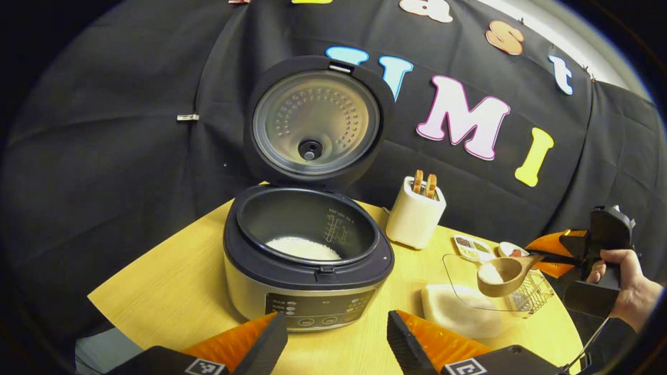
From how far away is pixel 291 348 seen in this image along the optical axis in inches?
9.43

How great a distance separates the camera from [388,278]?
445 millimetres

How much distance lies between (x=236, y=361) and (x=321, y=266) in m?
0.160

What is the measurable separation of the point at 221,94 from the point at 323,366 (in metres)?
1.039

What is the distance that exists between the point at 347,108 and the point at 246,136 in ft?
0.554

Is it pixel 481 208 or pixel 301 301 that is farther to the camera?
pixel 481 208

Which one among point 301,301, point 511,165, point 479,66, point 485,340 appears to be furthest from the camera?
point 511,165

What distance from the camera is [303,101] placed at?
33.3cm

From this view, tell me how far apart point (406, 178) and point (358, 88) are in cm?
44.5

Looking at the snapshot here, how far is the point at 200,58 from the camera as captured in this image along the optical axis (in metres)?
0.681

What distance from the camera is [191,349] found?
0.230 feet

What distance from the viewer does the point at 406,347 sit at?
89 mm

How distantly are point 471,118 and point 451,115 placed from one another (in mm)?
88

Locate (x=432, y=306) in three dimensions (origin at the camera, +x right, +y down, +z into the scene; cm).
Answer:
(18.1, 24.1, 33.2)

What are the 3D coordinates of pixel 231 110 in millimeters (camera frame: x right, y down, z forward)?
(-413, -369, 824)

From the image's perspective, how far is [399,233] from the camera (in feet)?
1.928

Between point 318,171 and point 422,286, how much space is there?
0.362 meters

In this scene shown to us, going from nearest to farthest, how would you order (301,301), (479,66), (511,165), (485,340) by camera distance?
(301,301) < (485,340) < (479,66) < (511,165)

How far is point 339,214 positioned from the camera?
40.5cm

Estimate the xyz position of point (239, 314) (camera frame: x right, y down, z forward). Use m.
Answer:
(-0.145, 0.214, 0.274)

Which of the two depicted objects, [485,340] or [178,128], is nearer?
[485,340]

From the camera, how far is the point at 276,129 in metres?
0.355
